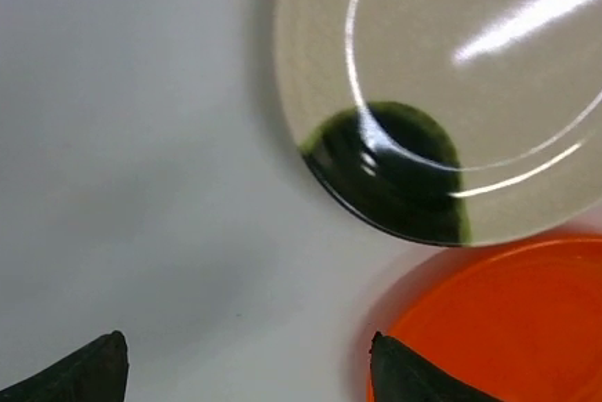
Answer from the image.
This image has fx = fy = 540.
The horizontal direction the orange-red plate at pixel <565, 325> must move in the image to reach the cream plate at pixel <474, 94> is left.
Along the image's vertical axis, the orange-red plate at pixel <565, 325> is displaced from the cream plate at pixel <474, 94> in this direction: down.
